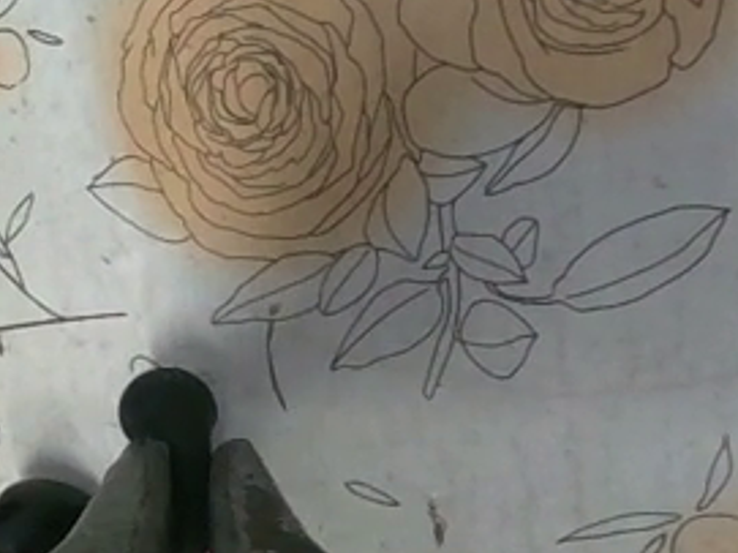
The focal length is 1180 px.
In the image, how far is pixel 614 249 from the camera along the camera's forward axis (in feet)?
0.45

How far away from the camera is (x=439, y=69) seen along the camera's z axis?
13.9cm

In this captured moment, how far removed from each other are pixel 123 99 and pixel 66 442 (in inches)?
2.05

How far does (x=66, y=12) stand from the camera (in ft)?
0.50

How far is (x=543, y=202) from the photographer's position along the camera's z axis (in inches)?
5.47

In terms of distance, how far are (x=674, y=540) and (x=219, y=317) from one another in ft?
0.20

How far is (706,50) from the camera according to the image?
0.426ft

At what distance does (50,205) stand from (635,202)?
77mm

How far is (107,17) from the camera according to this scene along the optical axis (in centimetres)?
15.0

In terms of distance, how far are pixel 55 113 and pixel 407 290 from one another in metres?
0.05

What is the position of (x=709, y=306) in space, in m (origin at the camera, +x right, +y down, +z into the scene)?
(0.037, 0.003, 0.136)

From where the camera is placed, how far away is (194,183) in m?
0.15

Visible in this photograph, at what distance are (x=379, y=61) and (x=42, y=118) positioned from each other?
4.8 cm

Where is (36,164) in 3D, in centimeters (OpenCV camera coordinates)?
(-4.6, -1.6, 15.9)

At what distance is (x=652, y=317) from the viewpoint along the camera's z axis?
0.14 meters

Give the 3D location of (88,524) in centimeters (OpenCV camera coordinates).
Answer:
(-2.7, 2.3, 10.8)

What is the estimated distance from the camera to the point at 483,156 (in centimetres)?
14.0
